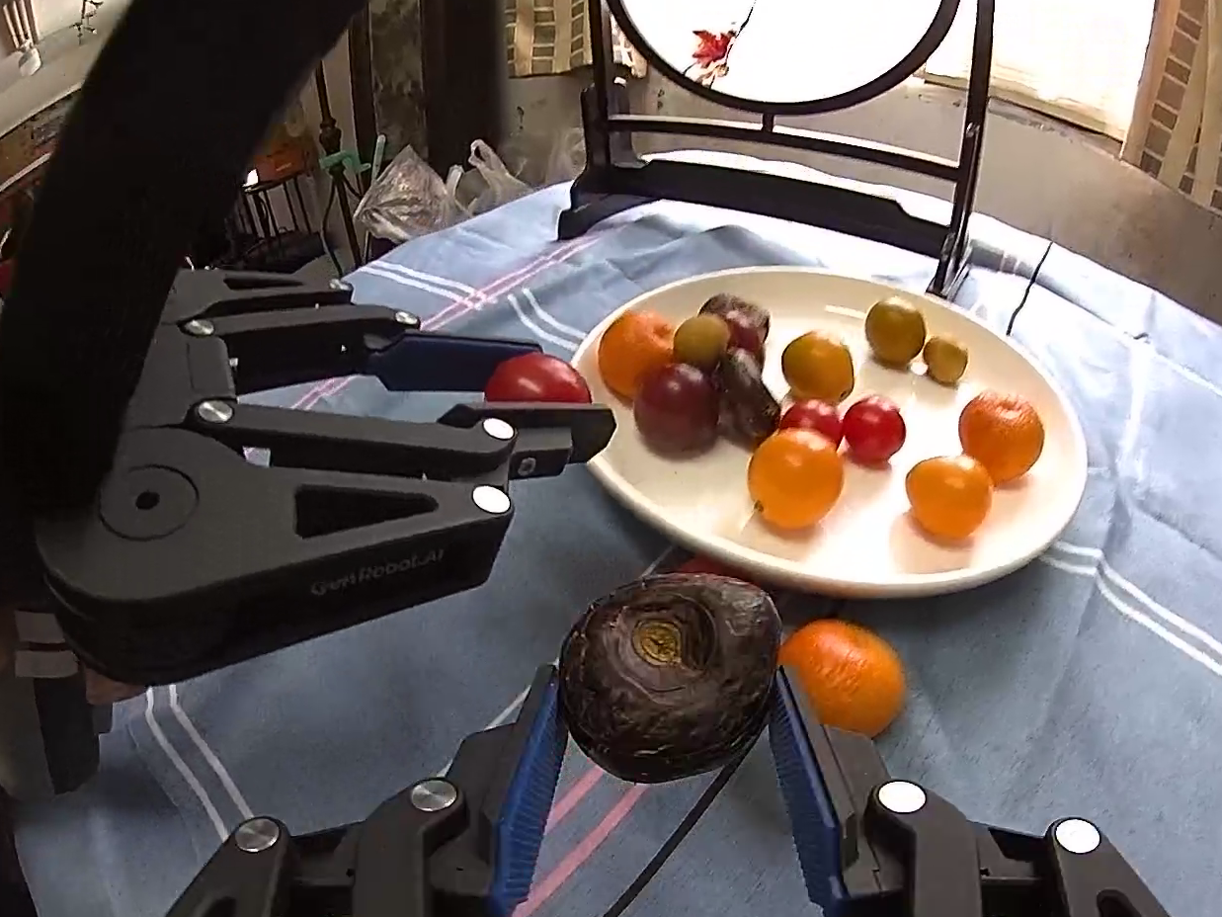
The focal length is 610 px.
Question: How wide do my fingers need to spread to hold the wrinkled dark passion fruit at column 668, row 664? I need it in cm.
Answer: 4.1 centimeters.

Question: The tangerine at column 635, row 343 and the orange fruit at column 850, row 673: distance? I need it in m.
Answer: 0.186 meters.

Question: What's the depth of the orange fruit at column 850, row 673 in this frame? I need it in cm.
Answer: 17.3 centimeters.

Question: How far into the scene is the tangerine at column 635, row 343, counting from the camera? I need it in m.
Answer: 0.283 meters.

